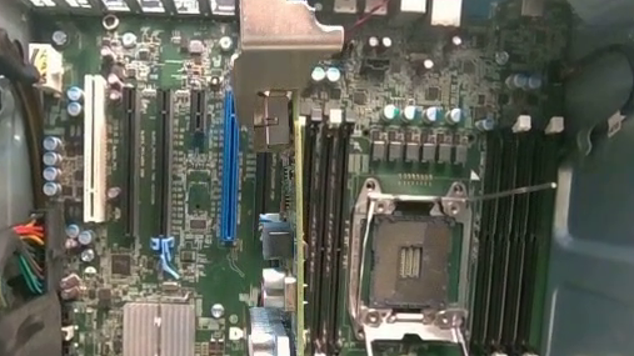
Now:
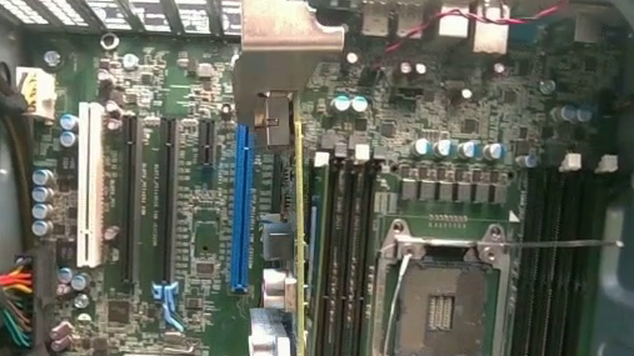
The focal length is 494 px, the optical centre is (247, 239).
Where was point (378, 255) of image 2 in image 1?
[352, 210]
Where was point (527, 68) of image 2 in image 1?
[483, 41]
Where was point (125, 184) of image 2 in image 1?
[126, 148]
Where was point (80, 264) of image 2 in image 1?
[87, 220]
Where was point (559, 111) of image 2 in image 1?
[512, 79]
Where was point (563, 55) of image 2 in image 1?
[515, 29]
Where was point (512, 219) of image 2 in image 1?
[473, 177]
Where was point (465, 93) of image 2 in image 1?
[427, 63]
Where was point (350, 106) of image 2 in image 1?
[325, 77]
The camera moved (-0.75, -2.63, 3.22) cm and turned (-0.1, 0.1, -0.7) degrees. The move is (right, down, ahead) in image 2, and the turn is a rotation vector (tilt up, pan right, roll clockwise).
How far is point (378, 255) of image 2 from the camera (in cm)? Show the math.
Match in image 1: (352, 210)
Lens distortion: small
Corrected for the turn = (352, 210) rotated by (0.1, -0.1, 0.7) degrees = (351, 210)
Parallax in y = 210 - 255 = -45 px
Pixels from centre = 210 - 239 = -29 px
Depth = (focal length * move down - pixels from centre * move ahead) / parallax = (494 * (-2.63) - (-29) * 3.22) / (-45) = (-1299.22 - (-93.38)) / (-45) = -1205.84 / (-45) = 26.8 cm
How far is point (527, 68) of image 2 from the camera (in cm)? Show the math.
Match in image 1: (483, 41)
Lens distortion: small
Corrected for the turn = (483, 41) rotated by (0.1, -0.1, 0.7) degrees = (485, 43)
Parallax in x = 485 - 527 = -42 px
Pixels from centre = 485 - 247 = 238 px
Depth = (focal length * move right - pixels from centre * move ahead) / parallax = (494 * (-0.75) - 238 * 3.22) / (-42) = (-370.5 - 766.36) / (-42) = -1136.86 / (-42) = 27.1 cm
